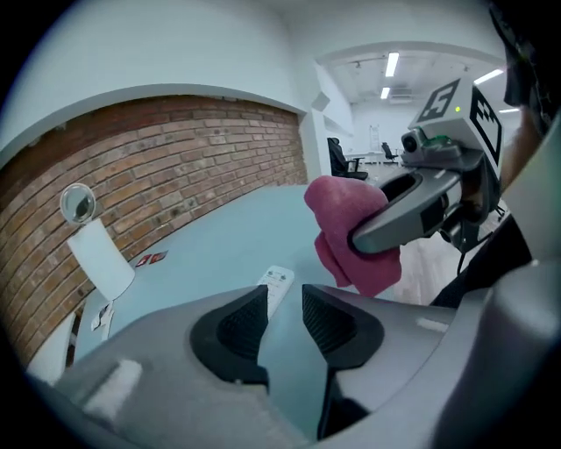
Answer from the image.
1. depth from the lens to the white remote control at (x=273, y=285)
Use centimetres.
roughly 19 cm
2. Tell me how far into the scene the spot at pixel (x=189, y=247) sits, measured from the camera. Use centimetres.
roughly 38 cm
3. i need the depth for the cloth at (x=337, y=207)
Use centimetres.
roughly 10 cm
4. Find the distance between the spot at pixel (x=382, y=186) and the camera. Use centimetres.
roughly 12 cm
